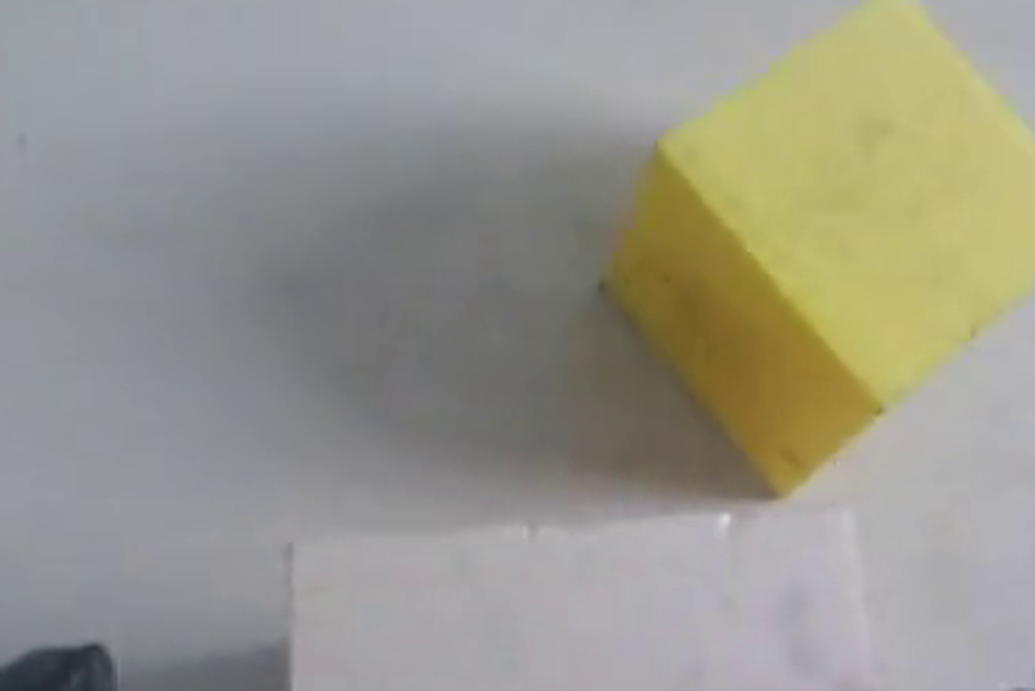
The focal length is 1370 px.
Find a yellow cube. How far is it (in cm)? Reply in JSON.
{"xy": [834, 228], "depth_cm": 23.3}
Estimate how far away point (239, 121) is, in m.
0.281
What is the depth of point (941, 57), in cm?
24.9
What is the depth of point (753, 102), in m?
0.238
